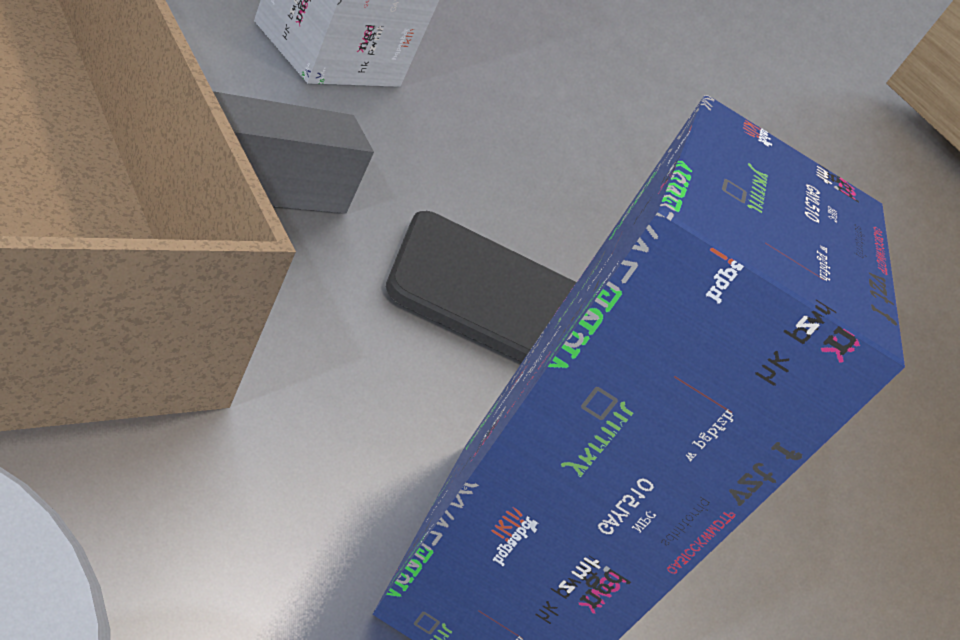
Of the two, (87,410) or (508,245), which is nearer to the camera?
(87,410)

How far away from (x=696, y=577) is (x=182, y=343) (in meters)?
0.221

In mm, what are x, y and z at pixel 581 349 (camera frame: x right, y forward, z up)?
(24, 212, -7)

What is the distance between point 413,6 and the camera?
52.1 centimetres

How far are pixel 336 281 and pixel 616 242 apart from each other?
183 mm

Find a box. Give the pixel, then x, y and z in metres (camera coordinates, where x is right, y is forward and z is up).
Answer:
(661, 395), at (0.043, 0.212, -0.018)

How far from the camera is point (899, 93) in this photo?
3.755 feet

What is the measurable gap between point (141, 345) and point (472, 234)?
21.7 centimetres

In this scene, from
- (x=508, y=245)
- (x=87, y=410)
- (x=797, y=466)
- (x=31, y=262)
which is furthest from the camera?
(x=508, y=245)

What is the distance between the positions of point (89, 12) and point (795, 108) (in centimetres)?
73.7

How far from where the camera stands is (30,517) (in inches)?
5.23

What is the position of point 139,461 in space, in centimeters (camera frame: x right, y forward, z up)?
(-10.9, 28.9, -4.5)

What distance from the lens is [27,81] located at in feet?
1.307

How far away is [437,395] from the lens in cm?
37.4

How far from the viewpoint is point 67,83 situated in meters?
0.410

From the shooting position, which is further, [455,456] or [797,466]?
[455,456]

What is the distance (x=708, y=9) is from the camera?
109.0 centimetres

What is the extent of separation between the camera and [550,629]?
26.3cm
